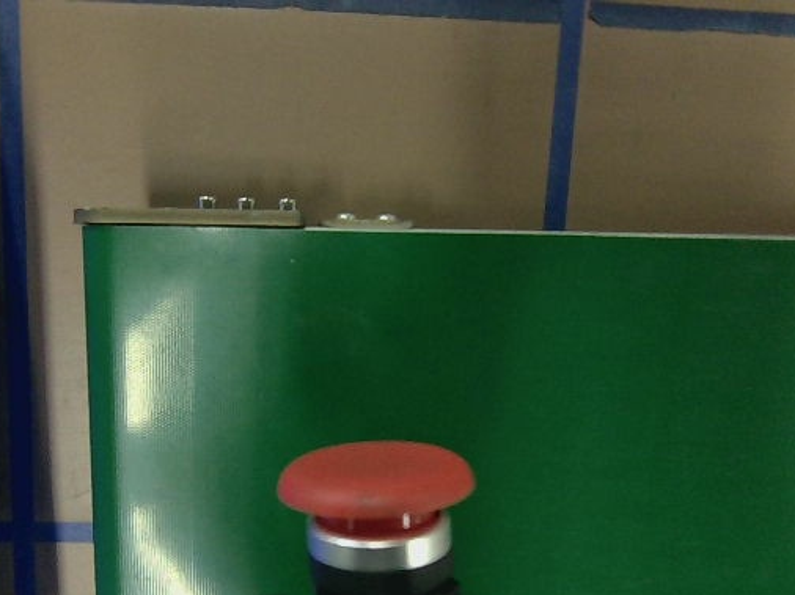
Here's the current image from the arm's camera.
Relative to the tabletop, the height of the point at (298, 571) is 7.0cm.
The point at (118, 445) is 6.9cm above the tabletop.
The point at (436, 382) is 6.8cm above the tabletop.
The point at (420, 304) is 6.7cm above the tabletop.
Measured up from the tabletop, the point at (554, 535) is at 6.9cm.
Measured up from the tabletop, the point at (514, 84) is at 0.0cm.
